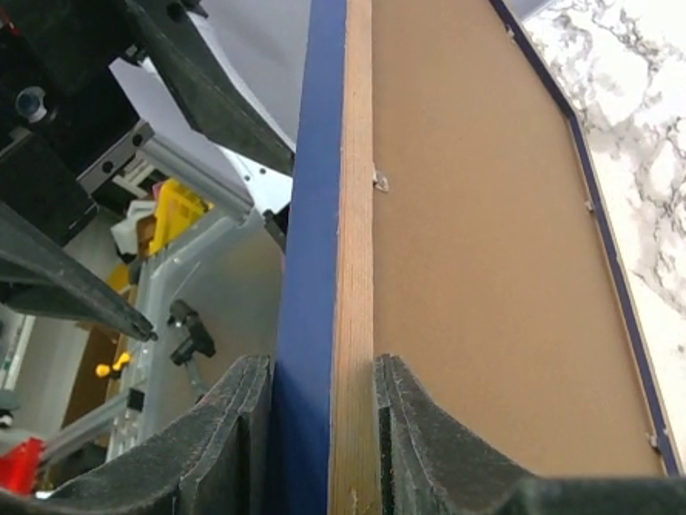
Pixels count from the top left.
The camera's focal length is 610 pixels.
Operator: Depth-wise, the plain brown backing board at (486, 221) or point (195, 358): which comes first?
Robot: The plain brown backing board at (486, 221).
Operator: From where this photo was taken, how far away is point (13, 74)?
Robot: 9.7 inches.
